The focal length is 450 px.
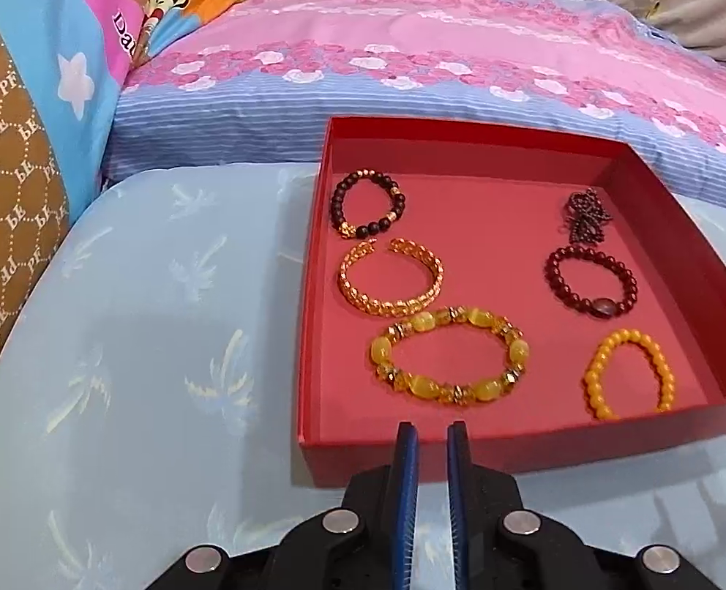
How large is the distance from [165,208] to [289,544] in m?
0.297

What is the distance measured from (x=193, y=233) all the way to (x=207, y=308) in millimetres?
72

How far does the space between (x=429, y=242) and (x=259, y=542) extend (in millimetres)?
202

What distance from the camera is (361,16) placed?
0.564 metres

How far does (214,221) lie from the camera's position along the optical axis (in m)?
0.301

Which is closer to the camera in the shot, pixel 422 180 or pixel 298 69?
pixel 422 180

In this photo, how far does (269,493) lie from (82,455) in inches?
3.97

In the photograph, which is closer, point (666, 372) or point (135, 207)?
point (666, 372)

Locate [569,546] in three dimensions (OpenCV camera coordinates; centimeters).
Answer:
(3.5, 4.5, 6.5)

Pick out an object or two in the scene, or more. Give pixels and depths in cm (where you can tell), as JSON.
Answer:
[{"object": "dark chain", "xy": [586, 208]}, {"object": "gold cuff", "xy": [388, 305], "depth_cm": 23.8}, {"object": "orange bead bracelet", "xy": [595, 381]}, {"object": "dark red bead bracelet", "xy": [601, 305]}, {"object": "chunky yellow bead bracelet", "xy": [385, 351]}, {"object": "table", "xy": [140, 355], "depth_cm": 22.4}]

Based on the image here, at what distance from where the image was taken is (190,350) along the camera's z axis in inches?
8.92

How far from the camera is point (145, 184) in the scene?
33.9cm

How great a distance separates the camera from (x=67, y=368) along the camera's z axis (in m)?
0.216

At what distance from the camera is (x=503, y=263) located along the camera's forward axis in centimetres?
27.3

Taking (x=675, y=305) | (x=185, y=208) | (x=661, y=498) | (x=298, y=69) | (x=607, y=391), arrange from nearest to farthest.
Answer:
(x=661, y=498)
(x=607, y=391)
(x=675, y=305)
(x=185, y=208)
(x=298, y=69)

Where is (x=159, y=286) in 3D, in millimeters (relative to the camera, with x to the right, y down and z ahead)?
(-126, -6, 258)

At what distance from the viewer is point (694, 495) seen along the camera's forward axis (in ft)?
0.533

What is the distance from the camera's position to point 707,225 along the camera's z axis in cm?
32.0
